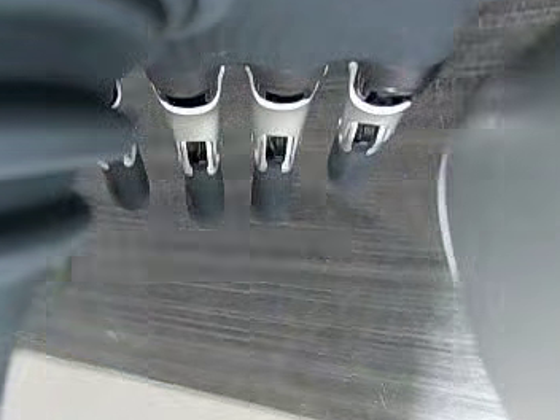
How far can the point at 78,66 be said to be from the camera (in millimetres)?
53

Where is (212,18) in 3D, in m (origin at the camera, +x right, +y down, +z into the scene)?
(-0.009, -0.026, 0.072)

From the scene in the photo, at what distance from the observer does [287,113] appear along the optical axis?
0.164 m

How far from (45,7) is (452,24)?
8.5 centimetres

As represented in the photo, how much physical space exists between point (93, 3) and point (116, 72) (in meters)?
0.010

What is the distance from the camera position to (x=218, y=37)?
8.0 cm

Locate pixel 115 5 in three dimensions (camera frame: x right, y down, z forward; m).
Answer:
(-0.016, -0.020, 0.051)

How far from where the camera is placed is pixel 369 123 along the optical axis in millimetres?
174

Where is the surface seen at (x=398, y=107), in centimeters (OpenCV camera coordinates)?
(3.5, -3.0, 16.2)

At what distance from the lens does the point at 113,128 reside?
6.0 cm

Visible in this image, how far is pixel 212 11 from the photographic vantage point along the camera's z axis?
7.1cm

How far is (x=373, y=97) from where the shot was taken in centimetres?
15.8

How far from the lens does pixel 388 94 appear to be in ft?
0.452

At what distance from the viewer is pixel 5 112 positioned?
0.046 m
